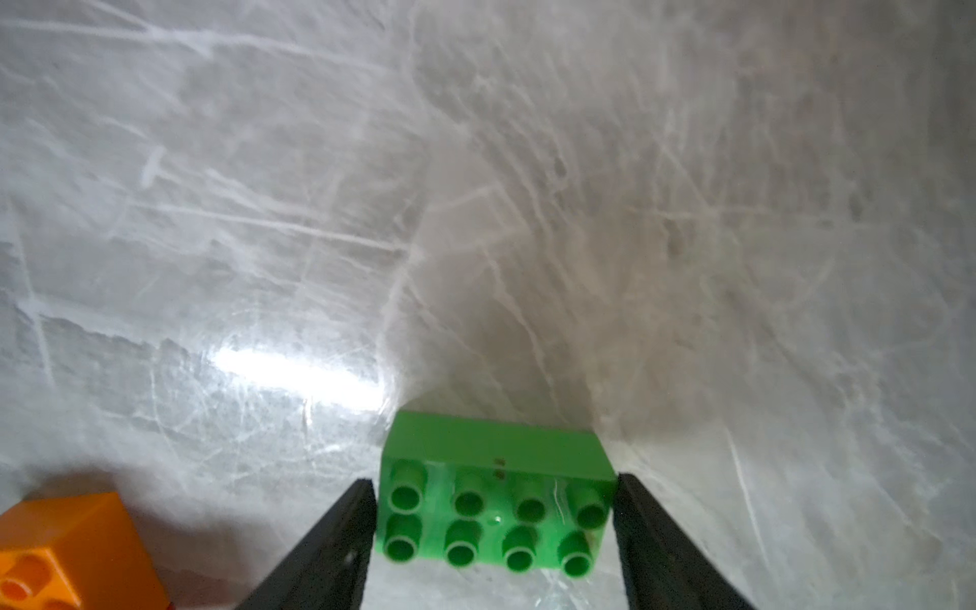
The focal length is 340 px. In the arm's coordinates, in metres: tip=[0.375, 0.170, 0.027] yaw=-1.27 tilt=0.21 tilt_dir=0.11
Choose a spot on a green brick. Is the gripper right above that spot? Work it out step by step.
Green brick: pixel (496, 507)
Where the gripper would land: (488, 499)
Offset right in the image ~ 0.002 m
Offset up in the image ~ 0.000 m
Image right, in the arm's axes = (cos(yaw), sin(yaw)) = (cos(-1.27), sin(-1.27)) = (0.296, -0.955)
Image up, in the arm's axes = (-sin(yaw), cos(yaw)) = (0.955, 0.296)
Move = offset right * image right + offset up * image up = 0.002 * (0.296, -0.955) + 0.000 * (0.955, 0.296) = (0.001, -0.002) m
New position = tip + move = (0.375, 0.170) + (0.001, -0.002) = (0.376, 0.168) m
Length of the move = sqrt(0.001**2 + (-0.002)**2) = 0.002 m
Lined up (within 0.02 m)? 0.002 < 0.02, so yes
